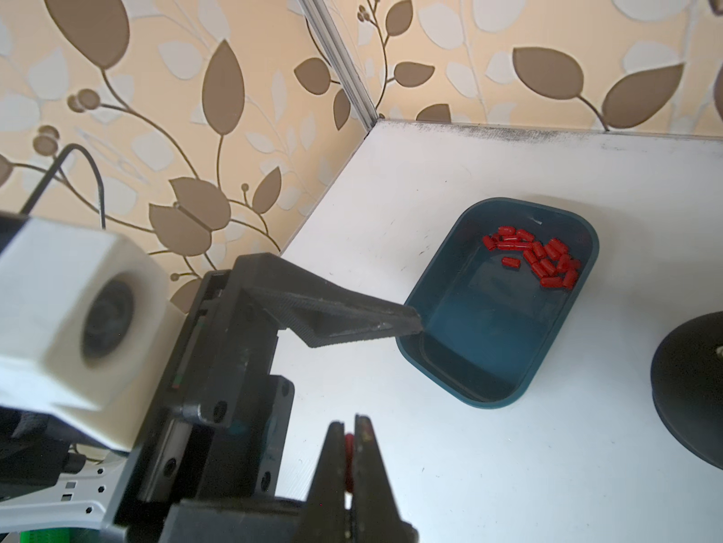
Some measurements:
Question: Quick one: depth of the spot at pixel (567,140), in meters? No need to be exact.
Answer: It's roughly 0.50 m from the lens.

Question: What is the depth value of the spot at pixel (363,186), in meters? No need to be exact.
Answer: Looks like 0.68 m.

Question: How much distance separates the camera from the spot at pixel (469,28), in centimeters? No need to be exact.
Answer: Depth: 49 cm.

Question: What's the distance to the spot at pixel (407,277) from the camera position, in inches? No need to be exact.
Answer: Estimated at 20 in.

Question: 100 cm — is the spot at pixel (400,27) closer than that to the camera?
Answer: Yes

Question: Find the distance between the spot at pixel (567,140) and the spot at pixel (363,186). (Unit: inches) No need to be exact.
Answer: About 14 in apart.

